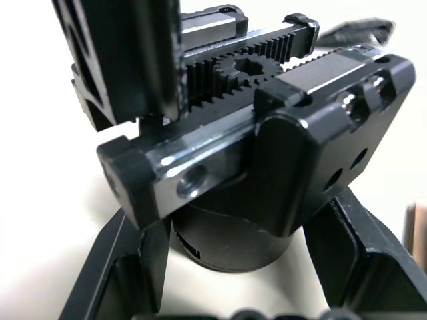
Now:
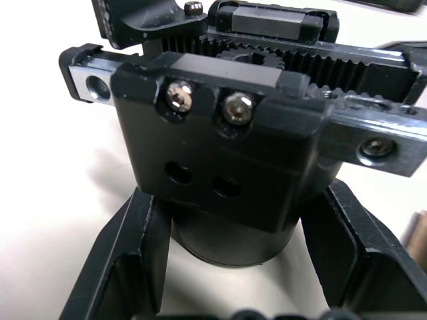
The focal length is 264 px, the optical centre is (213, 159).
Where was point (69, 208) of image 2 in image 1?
[39, 274]
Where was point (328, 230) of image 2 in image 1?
on the gripper
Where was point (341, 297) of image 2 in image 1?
on the gripper
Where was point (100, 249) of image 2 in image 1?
on the gripper
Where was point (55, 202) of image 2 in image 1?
[20, 270]
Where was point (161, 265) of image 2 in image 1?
on the gripper
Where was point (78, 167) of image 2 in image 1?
[41, 218]
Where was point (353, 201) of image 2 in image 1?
on the gripper
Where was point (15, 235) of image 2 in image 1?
out of view
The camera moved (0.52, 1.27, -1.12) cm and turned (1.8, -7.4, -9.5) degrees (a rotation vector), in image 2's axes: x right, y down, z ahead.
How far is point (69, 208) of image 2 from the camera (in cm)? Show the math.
In image 1: (39, 274)
Lens distortion: small
Corrected for the turn = (39, 274) rotated by (-1.8, 7.4, 9.5) degrees = (67, 249)
Shift in y = 249 - 208 = 41 px
Pixels from centre = 249 - 159 = 90 px
Depth = (focal length * move down - pixels from centre * move ahead) / shift = (264 * 1.27 - 90 * (-1.12)) / 41 = (335.28 - (-100.8)) / 41 = 436.08 / 41 = 10.6 cm
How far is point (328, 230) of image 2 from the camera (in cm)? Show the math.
In image 1: it moves with the camera, so can't triangulate
Estimated depth ≈ 6.8 cm
